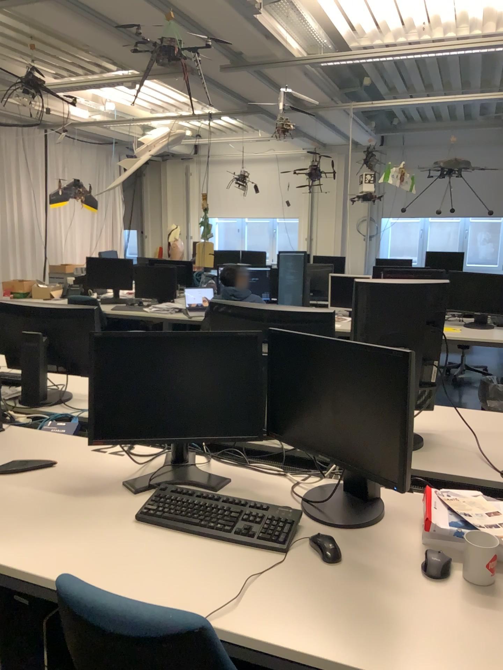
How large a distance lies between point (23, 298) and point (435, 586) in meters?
2.33

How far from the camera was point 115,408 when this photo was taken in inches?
70.3

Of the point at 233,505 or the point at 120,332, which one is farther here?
the point at 120,332

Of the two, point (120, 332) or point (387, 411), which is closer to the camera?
point (387, 411)

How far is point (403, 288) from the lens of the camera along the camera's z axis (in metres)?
2.12

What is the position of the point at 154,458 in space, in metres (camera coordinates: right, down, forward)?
(-0.35, 0.48, 2.04)

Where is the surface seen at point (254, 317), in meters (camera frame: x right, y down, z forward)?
(0.02, -0.04, 2.30)

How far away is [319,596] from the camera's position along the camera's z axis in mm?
1272

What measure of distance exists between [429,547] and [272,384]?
0.66 m

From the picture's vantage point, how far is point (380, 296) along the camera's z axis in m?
2.15

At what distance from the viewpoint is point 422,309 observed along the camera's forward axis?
2.14 m

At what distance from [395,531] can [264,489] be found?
1.43ft

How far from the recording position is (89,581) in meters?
1.32

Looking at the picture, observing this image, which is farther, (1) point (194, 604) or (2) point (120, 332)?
(2) point (120, 332)

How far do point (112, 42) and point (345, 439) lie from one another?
3.35m

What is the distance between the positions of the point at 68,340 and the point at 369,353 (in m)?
1.64

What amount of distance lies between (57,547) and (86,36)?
3358 millimetres

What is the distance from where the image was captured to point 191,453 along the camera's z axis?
82.6 inches

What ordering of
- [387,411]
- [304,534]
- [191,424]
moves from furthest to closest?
[191,424], [304,534], [387,411]

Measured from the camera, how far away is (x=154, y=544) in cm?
147

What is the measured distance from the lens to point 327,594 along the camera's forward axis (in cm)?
128

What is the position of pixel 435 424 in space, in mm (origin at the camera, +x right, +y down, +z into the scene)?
(793, 415, 2408)

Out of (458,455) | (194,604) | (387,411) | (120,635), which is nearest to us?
(120,635)
